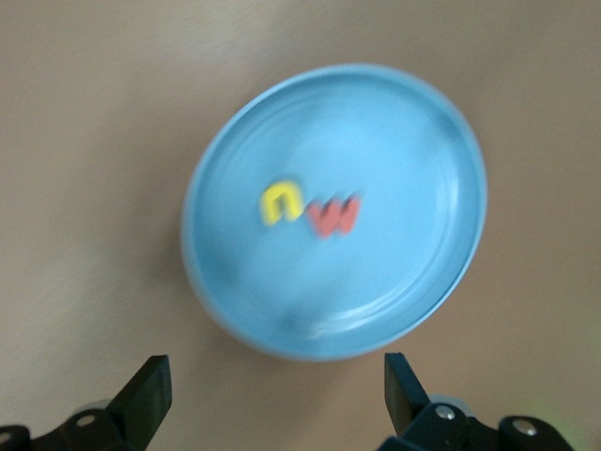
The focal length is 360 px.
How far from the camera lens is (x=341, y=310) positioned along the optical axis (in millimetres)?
276

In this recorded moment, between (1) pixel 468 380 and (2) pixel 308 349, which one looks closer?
(2) pixel 308 349

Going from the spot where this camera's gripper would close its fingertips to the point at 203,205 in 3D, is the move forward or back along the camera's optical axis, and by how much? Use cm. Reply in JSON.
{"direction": "forward", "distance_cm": 5.5}

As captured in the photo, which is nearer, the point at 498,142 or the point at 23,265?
the point at 23,265

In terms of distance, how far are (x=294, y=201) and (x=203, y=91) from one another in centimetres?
8.5

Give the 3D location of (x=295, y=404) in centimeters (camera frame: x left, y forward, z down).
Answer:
(0.6, 31.0, 15.2)

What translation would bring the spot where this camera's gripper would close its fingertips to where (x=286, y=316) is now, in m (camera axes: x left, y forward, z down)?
(0.001, 0.101, 0.005)

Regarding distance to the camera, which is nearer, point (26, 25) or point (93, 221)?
point (26, 25)

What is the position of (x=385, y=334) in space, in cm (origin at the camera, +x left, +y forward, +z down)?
(-6.3, 27.6, 8.1)

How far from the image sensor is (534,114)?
256mm

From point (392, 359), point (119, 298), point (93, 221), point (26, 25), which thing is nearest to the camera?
point (392, 359)

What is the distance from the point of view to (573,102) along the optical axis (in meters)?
0.259

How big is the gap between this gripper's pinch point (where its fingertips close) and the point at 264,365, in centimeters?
13.6

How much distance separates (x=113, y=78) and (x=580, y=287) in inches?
15.83

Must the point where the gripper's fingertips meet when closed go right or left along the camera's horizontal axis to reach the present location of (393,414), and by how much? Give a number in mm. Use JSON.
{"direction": "right", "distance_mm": 45}

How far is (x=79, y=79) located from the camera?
19.7 cm

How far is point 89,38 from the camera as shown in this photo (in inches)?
7.54

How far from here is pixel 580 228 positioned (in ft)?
0.988

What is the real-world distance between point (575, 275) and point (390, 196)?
20.3 centimetres

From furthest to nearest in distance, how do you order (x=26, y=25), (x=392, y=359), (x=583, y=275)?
(x=583, y=275)
(x=26, y=25)
(x=392, y=359)

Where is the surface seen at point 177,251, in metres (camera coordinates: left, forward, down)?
(0.084, 0.242, 0.016)

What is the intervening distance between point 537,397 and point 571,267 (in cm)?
15.1

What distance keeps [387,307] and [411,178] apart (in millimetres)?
100

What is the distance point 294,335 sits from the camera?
265 mm

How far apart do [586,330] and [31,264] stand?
467 mm

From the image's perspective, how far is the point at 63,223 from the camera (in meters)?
0.222

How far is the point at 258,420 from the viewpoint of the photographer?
12.13 inches
